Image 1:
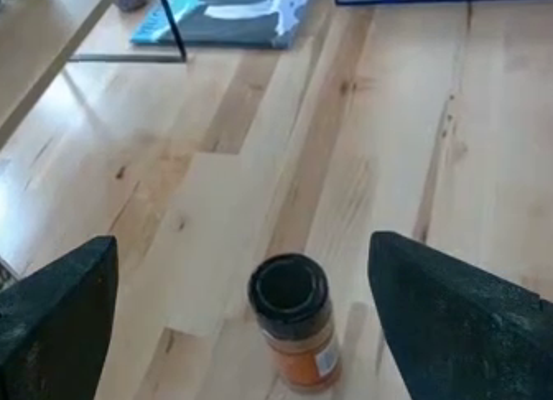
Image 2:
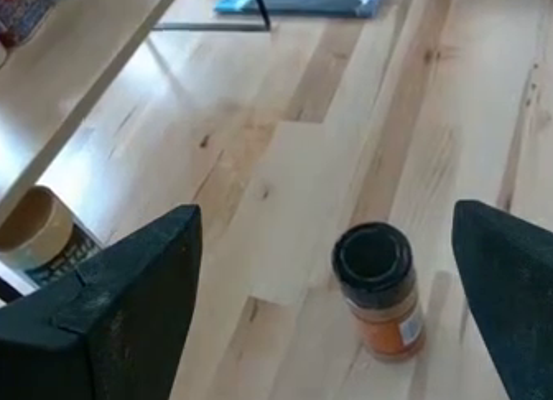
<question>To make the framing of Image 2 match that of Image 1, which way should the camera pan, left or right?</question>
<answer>Right.</answer>
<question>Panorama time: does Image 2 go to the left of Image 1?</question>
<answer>Yes.</answer>
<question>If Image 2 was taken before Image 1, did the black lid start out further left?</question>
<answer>No.</answer>
